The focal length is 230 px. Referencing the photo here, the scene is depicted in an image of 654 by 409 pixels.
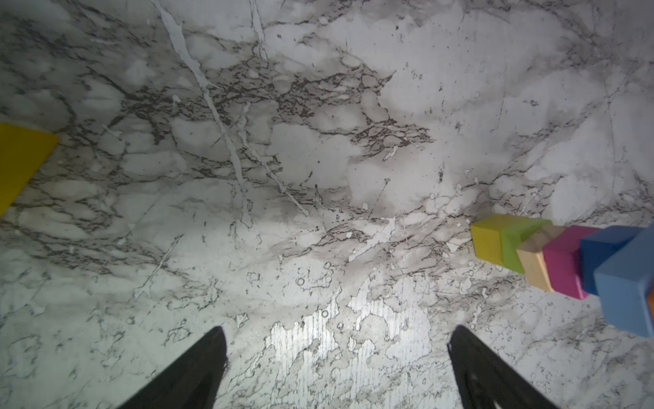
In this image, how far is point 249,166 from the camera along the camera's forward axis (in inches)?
6.01

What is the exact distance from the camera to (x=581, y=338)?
0.820 ft

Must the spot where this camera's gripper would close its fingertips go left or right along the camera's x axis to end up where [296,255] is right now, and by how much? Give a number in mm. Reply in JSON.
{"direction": "left", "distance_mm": 28}

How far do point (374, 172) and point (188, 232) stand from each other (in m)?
0.134

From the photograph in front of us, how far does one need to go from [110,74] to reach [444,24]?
230 mm

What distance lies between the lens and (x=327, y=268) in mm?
171

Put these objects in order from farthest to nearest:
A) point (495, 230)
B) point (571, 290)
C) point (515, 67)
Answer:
1. point (515, 67)
2. point (495, 230)
3. point (571, 290)

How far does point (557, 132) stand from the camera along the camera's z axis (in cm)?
21.8

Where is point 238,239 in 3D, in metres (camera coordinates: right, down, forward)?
(-0.066, 0.018, 0.154)

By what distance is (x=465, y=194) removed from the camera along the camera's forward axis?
197 mm

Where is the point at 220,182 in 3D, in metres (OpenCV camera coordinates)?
(-0.076, -0.017, 0.149)

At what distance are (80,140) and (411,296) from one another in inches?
9.46

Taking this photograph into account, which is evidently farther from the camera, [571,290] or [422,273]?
[422,273]

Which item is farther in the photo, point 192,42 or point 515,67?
point 515,67

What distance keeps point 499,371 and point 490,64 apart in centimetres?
21.9

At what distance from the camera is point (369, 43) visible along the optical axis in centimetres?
16.7

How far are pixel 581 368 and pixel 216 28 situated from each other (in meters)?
0.454

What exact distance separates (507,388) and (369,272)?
4.64 inches

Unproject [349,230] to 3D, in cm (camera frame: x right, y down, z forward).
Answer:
(1.0, 1.5, 17.4)

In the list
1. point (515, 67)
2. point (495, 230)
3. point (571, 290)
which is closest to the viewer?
point (571, 290)

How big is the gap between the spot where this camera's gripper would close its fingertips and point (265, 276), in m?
0.083

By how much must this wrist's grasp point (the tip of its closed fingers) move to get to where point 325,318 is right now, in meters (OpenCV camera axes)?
(-0.008, 0.026, 0.080)

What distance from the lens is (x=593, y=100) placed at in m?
0.227

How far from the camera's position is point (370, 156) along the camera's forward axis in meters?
0.173

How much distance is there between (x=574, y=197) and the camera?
9.10 inches

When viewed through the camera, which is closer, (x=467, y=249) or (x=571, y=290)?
(x=571, y=290)

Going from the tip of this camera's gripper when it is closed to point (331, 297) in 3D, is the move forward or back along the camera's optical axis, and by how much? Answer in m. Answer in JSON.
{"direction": "forward", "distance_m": 0.080}
